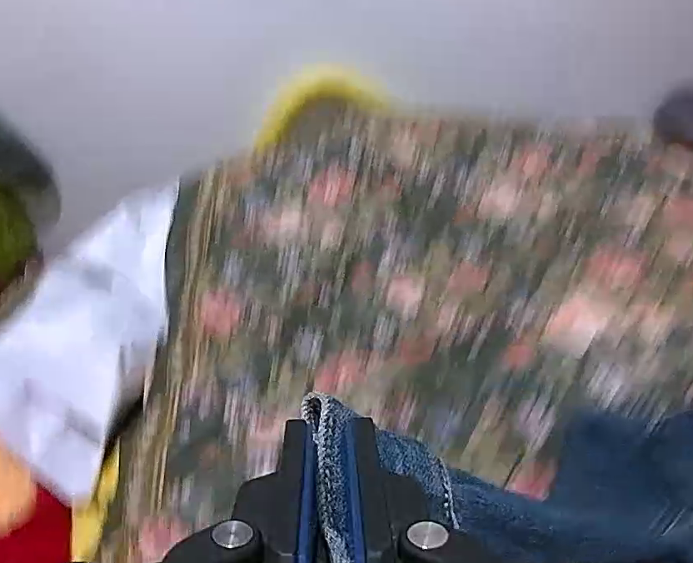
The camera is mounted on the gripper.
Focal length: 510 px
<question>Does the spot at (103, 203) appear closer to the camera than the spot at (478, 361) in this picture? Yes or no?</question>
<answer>no</answer>
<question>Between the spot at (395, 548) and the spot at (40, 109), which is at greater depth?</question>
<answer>the spot at (40, 109)</answer>
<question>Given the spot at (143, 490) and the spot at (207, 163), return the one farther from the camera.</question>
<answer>the spot at (207, 163)</answer>
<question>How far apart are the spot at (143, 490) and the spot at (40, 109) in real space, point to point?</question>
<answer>1353 mm</answer>
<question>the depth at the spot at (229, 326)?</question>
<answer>498 mm</answer>
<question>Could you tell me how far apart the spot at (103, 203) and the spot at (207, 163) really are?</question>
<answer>369 mm</answer>
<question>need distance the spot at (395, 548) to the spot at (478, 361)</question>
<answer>307 mm</answer>
